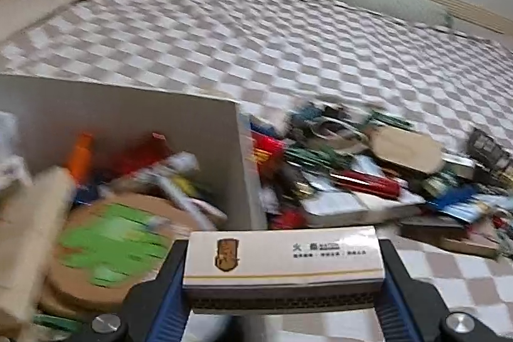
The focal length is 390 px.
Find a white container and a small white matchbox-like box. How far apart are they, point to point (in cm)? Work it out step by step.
White container: pixel (108, 98), depth ≈ 30.1 cm
Small white matchbox-like box: pixel (283, 264), depth ≈ 10.0 cm
Difference across the image ≈ 16.3 cm
Depth difference = 30.1 - 10.0 = 20.1 cm
Straight-line distance = sqrt(difference across the image^2 + depth difference^2) = sqrt(16.3^2 + 20.1^2) = 25.9 cm
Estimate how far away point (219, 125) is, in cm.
32.9
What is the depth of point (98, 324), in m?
0.073
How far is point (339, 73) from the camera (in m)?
0.730
